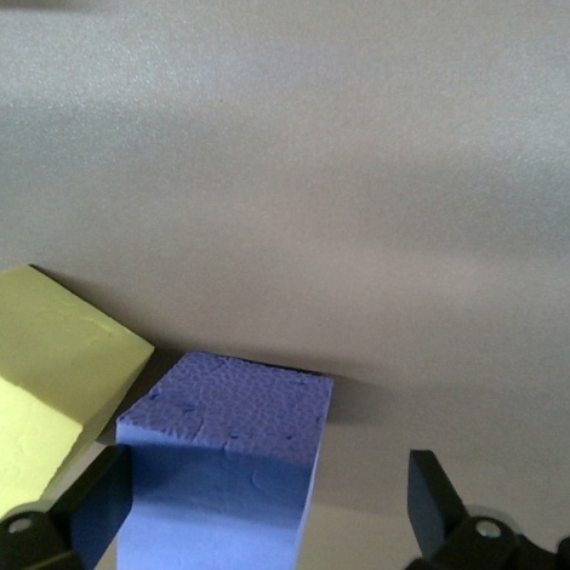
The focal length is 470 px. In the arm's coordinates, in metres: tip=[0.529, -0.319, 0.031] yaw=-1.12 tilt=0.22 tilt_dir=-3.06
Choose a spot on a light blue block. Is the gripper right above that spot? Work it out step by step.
Light blue block: at (227, 466)
Spot straight below the gripper: (271, 473)
Offset right in the picture ≈ -0.010 m
Offset up in the picture ≈ 0.019 m
Picture right, in the arm's axes = (cos(yaw), sin(yaw)) = (cos(-1.12), sin(-1.12)) = (0.436, -0.900)
Picture up, in the arm's axes = (-sin(yaw), cos(yaw)) = (0.900, 0.436)
Move = offset right · picture right + offset up · picture up = -0.010 · (0.436, -0.900) + 0.019 · (0.900, 0.436) = (0.013, 0.017) m
Target = tip + move = (0.529, -0.319) + (0.013, 0.017) = (0.542, -0.302) m
Distance to move = √(0.013² + 0.017²) = 0.021 m
Lined up (within 0.02 m)? 0.021 ≥ 0.02, so no
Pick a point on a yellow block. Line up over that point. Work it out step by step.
Yellow block: at (12, 388)
Spot straight below the gripper: (271, 473)
Offset right in the picture ≈ -0.074 m
Offset up in the picture ≈ 0.042 m
Picture right, in the arm's axes = (cos(yaw), sin(yaw)) = (cos(-1.12), sin(-1.12)) = (0.436, -0.900)
Picture up, in the arm's axes = (-sin(yaw), cos(yaw)) = (0.900, 0.436)
Move = offset right · picture right + offset up · picture up = -0.074 · (0.436, -0.900) + 0.042 · (0.900, 0.436) = (0.006, 0.085) m
Target = tip + move = (0.529, -0.319) + (0.006, 0.085) = (0.535, -0.234) m
Distance to move = √(0.006² + 0.085²) = 0.085 m
Lined up to begin with (within 0.02 m)? 0.085 ≥ 0.02, so no
